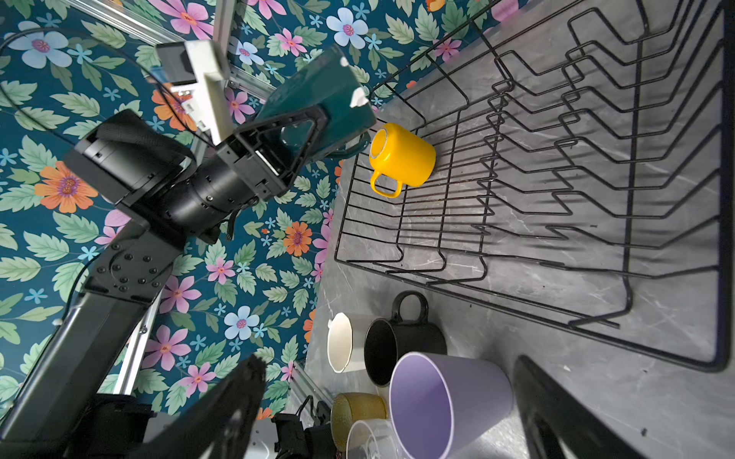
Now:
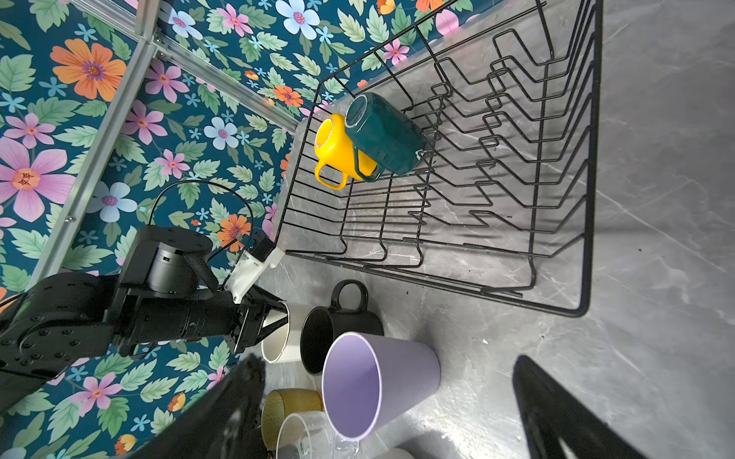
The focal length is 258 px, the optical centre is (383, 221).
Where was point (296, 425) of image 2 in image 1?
[362, 430]
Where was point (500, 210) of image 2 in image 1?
[581, 219]
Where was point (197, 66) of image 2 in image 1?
[260, 89]
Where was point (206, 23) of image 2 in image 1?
[267, 49]
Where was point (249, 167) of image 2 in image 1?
[307, 176]
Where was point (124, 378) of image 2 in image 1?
[216, 367]
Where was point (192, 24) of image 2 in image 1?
[255, 52]
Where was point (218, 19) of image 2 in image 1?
[276, 44]
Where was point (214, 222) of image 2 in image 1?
[280, 230]
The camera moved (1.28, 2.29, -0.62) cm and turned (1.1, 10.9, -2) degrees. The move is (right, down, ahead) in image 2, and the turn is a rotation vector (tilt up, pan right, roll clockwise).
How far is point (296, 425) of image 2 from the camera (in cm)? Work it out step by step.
Same point in image 1: (362, 430)
Lens distortion: small, but non-square pixels can throw off triangulation
Depth ≈ 36.8 cm
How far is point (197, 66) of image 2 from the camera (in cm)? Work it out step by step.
Same point in image 1: (260, 89)
Lens distortion: small, but non-square pixels can throw off triangulation
Depth ≈ 69.7 cm
